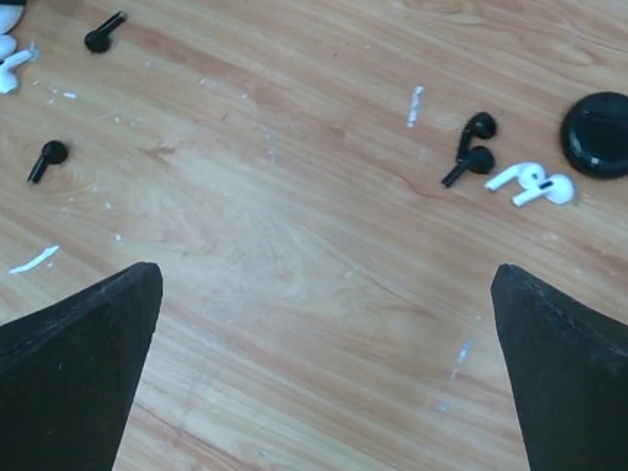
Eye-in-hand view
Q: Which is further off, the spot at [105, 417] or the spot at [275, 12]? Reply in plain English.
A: The spot at [275, 12] is farther.
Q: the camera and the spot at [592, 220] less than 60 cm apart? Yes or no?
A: yes
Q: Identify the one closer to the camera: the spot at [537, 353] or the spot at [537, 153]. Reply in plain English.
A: The spot at [537, 353].
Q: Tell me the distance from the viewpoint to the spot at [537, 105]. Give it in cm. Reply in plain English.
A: Looks like 31.8 cm.
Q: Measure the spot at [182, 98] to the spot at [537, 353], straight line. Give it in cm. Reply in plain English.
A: About 29.2 cm apart.
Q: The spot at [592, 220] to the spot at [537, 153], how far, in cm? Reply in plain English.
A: roughly 4.8 cm
